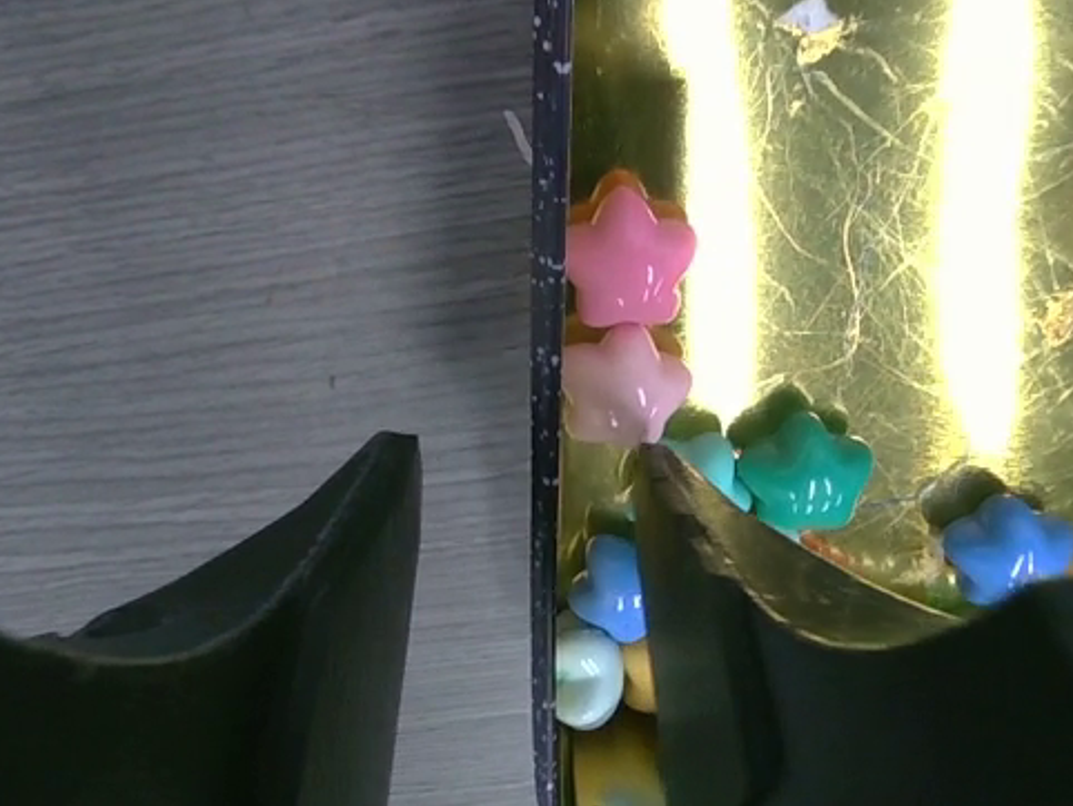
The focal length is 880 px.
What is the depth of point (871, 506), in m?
0.173
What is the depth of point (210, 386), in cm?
17.2
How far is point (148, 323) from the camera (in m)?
0.166
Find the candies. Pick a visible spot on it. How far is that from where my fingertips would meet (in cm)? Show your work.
Where the fingertips would meet: pixel (525, 455), depth ≈ 14.9 cm
Candies: pixel (628, 261), depth ≈ 14.3 cm
Ahead = object depth − fingertip depth = 14.3 − 14.9 = -0.6 cm
Right of the fingertips ≈ 1.7 cm
Down from the fingertips ≈ -3.2 cm
Total distance = √(ahead² + right² + down²) = √((-0.6)² + 1.7² + (-3.2)²) = 3.7 cm
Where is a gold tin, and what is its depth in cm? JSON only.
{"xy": [878, 76], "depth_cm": 14.3}
